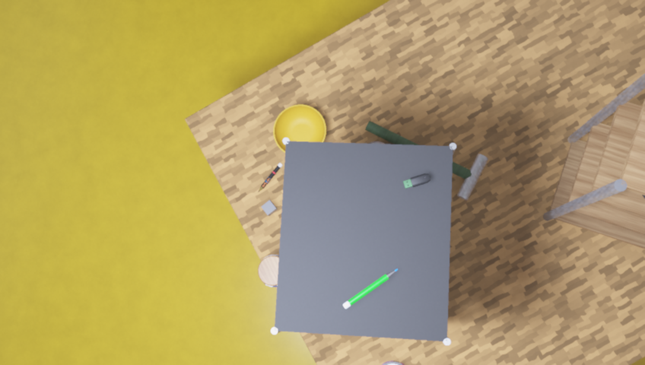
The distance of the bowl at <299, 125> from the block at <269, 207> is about 0.22 m.
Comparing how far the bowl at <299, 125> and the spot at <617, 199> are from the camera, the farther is the bowl at <299, 125>.
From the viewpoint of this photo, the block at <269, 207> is 1.68 m away.
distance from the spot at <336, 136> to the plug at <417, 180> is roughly 0.61 m
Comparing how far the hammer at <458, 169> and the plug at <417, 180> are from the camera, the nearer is the plug.
